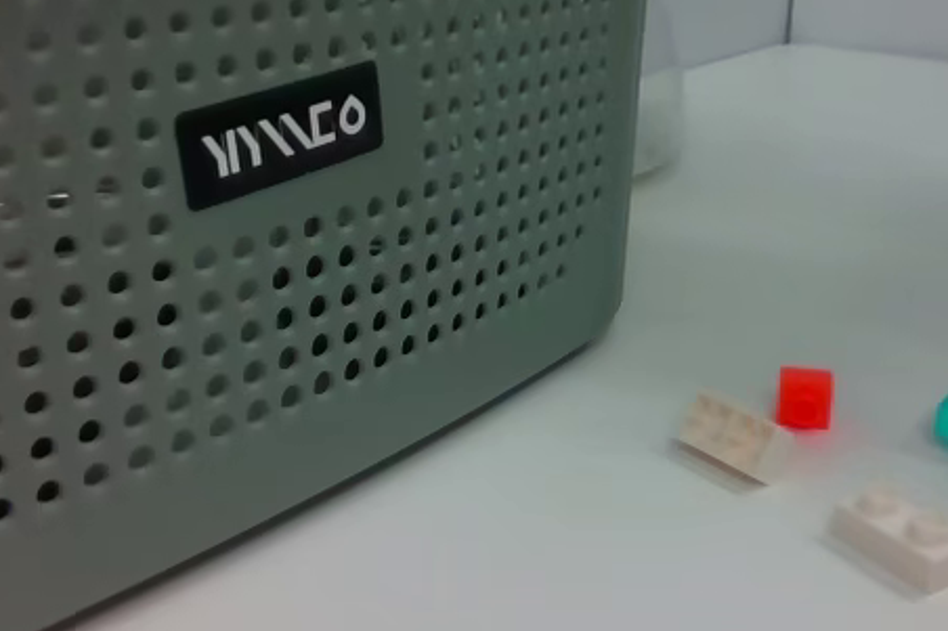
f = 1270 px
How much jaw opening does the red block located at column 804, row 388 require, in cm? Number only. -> 1.5
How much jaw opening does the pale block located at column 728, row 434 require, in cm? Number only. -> 1.7
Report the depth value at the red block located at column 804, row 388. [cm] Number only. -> 37.9
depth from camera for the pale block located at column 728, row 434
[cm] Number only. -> 35.8
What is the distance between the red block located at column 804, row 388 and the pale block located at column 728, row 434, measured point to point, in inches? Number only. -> 1.4
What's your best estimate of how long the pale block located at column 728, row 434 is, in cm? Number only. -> 3.1
